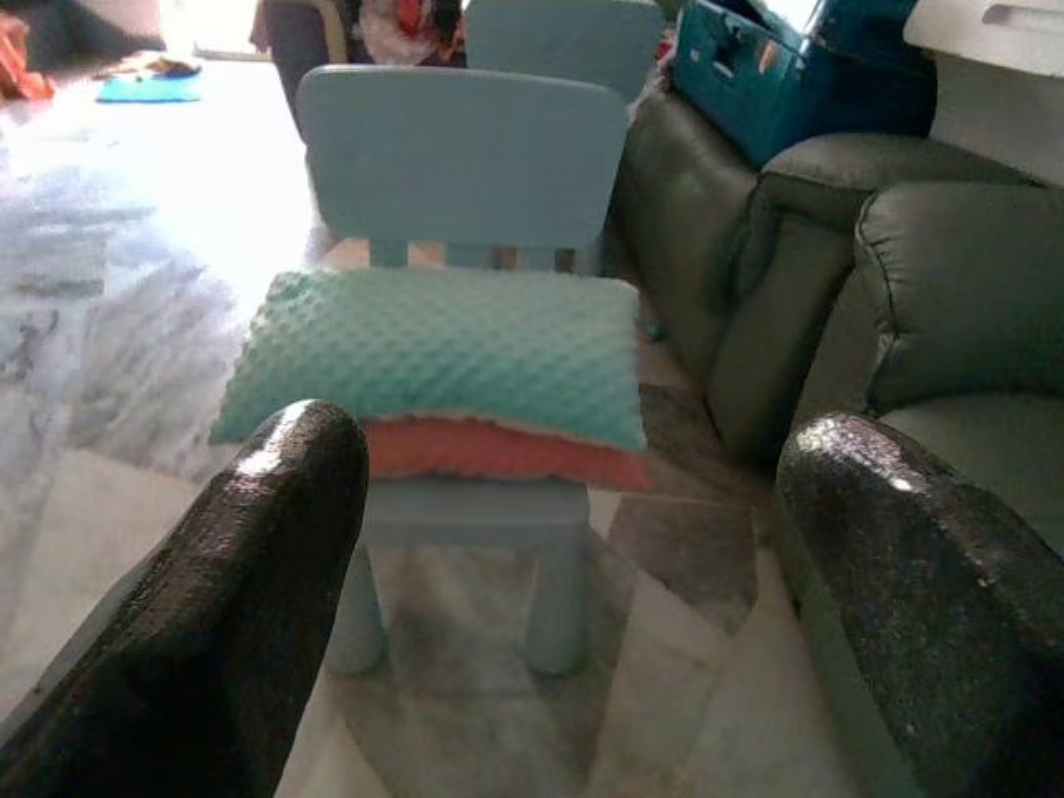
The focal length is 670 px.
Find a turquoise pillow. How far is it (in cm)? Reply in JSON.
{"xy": [519, 348], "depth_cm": 66.0}
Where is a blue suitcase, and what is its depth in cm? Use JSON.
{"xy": [785, 75], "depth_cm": 98.8}
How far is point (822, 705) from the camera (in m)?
0.880
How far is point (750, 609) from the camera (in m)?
0.989
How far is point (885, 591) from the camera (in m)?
0.078
